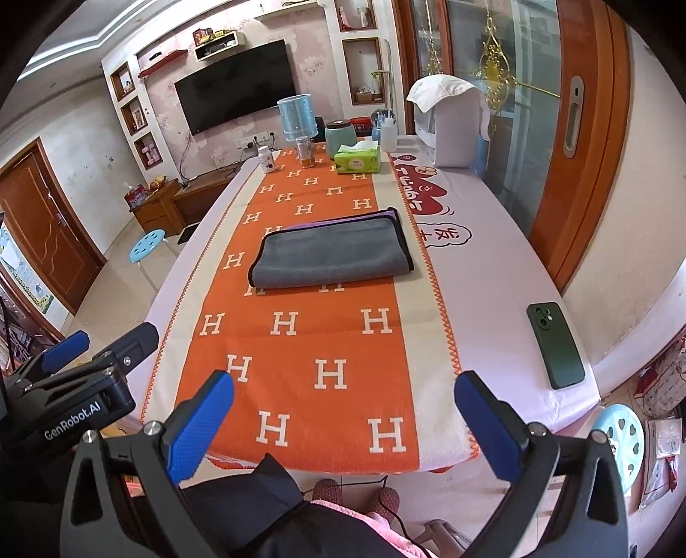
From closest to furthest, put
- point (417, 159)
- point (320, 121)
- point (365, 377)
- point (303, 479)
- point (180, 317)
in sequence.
1. point (365, 377)
2. point (180, 317)
3. point (417, 159)
4. point (303, 479)
5. point (320, 121)

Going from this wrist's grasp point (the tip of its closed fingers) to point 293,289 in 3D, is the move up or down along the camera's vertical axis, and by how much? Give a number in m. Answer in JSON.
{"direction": "up", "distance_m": 0.046}

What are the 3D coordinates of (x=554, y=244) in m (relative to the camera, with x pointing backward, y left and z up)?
(-0.398, -0.425, 0.102)

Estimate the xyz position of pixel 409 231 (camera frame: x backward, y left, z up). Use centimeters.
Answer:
(-53.0, -13.6, 13.3)

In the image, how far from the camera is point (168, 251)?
2.083 meters

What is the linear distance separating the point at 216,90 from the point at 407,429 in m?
2.666

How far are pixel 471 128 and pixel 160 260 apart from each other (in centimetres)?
257.4

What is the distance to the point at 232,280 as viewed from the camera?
0.511 meters

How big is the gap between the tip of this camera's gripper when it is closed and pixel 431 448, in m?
0.229

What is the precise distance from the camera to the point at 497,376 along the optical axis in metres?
0.310

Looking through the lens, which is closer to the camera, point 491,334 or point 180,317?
point 491,334

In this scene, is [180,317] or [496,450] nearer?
[496,450]

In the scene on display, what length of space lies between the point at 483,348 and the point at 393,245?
245 mm

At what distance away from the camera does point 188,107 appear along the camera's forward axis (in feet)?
5.418

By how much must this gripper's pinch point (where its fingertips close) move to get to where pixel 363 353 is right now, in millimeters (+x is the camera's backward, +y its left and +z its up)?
(-240, -26, -47)

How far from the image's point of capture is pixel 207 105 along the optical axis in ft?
5.538

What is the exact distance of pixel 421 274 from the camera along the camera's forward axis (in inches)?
17.63

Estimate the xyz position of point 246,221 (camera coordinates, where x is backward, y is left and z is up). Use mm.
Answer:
(-662, 266, 200)

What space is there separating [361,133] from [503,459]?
2.093 metres

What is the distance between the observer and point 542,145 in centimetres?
49.5

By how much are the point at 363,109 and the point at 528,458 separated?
7.818ft

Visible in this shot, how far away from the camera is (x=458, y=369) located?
0.328m

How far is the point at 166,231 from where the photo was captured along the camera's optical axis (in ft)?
7.307

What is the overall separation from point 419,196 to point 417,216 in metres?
0.097

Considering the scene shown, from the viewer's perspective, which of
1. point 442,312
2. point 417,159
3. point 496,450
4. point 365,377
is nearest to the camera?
point 496,450

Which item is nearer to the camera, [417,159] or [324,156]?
[417,159]

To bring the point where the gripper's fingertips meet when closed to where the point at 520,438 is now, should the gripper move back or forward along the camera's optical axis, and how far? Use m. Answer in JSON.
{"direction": "back", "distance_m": 0.068}
